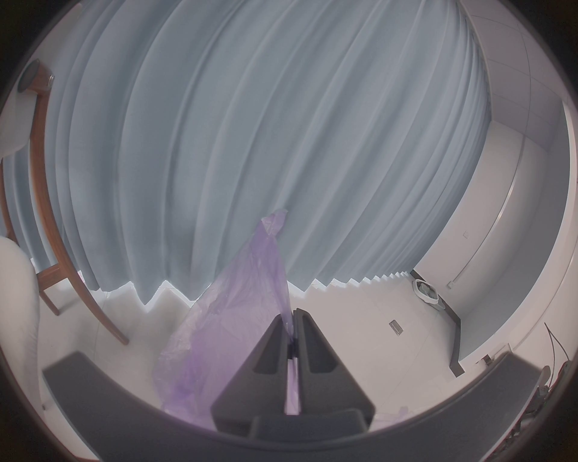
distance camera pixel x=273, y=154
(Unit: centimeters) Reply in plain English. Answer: From the viewpoint of this photo, pixel x=273, y=154 is 38.0 centimeters away.
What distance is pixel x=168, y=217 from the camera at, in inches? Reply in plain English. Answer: Pixel x=168, y=217 is at a depth of 15.4 inches.
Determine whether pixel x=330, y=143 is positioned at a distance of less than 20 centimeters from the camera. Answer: Nope.
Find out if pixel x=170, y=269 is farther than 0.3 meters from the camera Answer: Yep.
